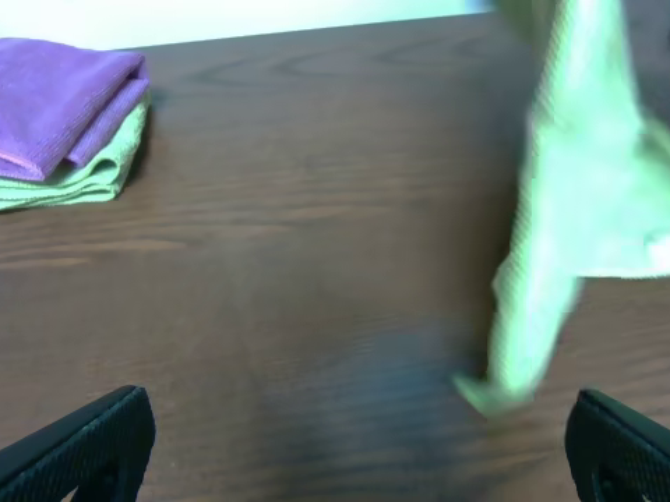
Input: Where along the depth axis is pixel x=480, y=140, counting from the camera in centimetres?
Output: About 38.5 cm
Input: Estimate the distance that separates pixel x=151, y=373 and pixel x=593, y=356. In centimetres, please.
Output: About 24.2 cm
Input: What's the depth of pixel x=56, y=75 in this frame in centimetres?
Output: About 36.7 cm
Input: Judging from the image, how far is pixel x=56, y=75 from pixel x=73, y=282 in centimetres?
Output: About 18.1 cm
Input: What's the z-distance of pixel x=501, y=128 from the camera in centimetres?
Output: About 39.5 cm
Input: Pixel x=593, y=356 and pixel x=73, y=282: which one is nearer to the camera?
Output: Pixel x=593, y=356
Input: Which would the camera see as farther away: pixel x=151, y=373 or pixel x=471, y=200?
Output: Pixel x=471, y=200
